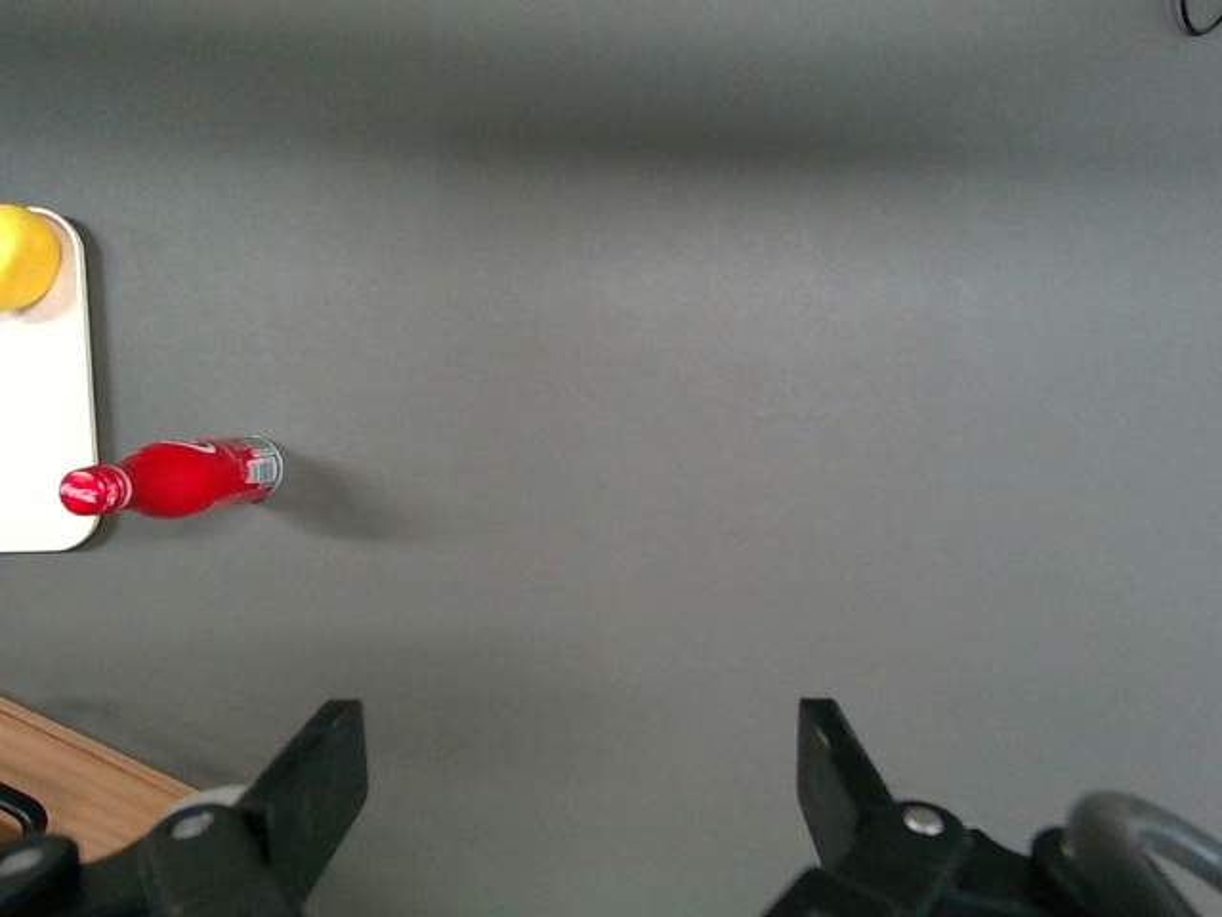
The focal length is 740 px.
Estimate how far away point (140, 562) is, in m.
0.583
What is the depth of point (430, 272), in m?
0.579
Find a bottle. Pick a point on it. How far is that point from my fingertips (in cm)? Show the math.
Where the fingertips would meet: at (573, 712), depth ≈ 15.5 cm
Bottle: at (172, 478), depth ≈ 43.6 cm
Ahead = object depth - fingertip depth = 43.6 - 15.5 = 28.1 cm
Right of the fingertips ≈ -25.7 cm
Down from the fingertips ≈ -4.2 cm
Straight-line distance = √(ahead² + right² + down²) = √(28.1² + (-25.7)² + (-4.2)²) = 38.3 cm
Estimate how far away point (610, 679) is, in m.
0.598
